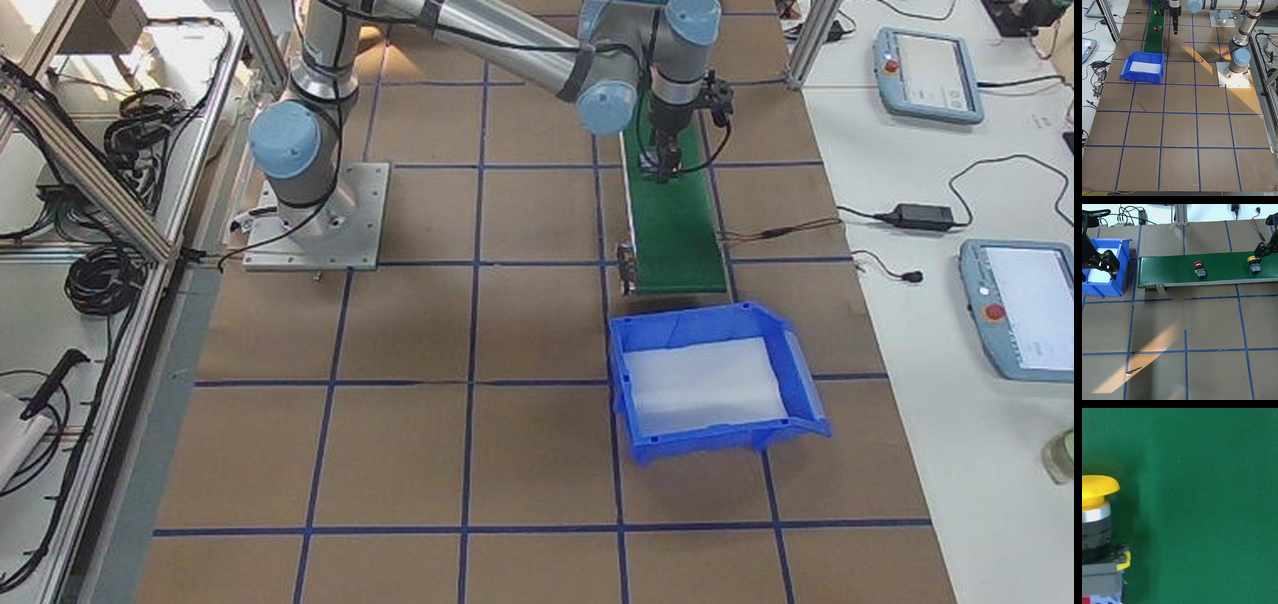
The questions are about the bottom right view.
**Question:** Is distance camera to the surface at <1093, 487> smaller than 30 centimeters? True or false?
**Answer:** True.

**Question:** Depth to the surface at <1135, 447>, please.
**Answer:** 19.4 centimeters.

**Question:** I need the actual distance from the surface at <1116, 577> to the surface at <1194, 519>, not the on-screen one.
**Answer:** 5.5 centimeters.

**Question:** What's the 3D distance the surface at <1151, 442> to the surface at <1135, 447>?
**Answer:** 0.9 centimeters.

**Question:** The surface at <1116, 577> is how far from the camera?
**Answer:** 17.3 centimeters.

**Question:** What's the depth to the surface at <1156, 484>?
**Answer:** 19.9 centimeters.

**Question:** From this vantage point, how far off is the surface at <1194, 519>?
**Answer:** 20.3 centimeters.

